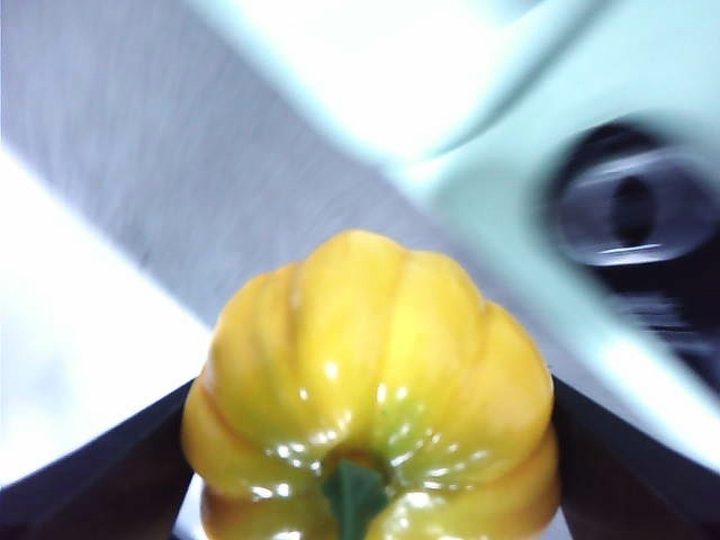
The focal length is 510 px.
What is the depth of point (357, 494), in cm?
7.7
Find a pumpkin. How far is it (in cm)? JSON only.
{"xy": [369, 388], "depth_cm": 8.3}
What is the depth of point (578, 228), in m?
0.176
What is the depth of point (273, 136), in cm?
24.8
